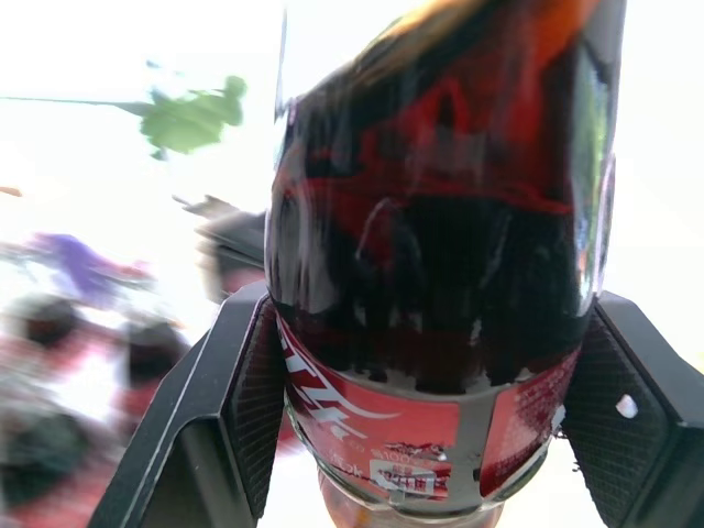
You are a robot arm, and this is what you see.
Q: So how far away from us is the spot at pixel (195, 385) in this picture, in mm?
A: Approximately 60 mm.
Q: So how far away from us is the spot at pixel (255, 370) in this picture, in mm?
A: Approximately 65 mm.
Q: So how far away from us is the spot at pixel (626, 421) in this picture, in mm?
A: Approximately 62 mm.
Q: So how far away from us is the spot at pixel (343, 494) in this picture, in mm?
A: Approximately 75 mm.
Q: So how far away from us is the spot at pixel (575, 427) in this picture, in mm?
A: Approximately 73 mm.
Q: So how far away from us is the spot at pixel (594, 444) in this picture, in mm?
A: Approximately 68 mm.
